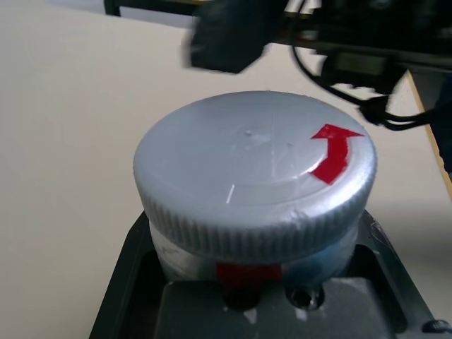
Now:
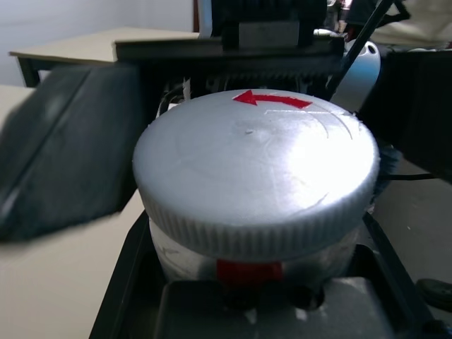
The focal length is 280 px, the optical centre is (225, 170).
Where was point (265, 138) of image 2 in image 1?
moved
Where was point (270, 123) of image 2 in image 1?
moved
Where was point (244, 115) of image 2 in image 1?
moved
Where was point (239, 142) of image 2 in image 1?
moved
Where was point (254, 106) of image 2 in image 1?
moved
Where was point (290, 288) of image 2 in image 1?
on the gripper
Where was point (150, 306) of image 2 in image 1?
on the gripper
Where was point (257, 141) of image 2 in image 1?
moved
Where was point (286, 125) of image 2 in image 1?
moved
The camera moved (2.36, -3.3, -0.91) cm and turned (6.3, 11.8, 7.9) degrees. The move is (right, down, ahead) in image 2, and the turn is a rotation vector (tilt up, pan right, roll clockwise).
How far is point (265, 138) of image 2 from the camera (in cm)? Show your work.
In image 1: it moved, so can't triangulate
Depth ≈ 7.3 cm
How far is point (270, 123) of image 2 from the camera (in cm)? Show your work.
In image 1: it moved, so can't triangulate
Depth ≈ 7.7 cm
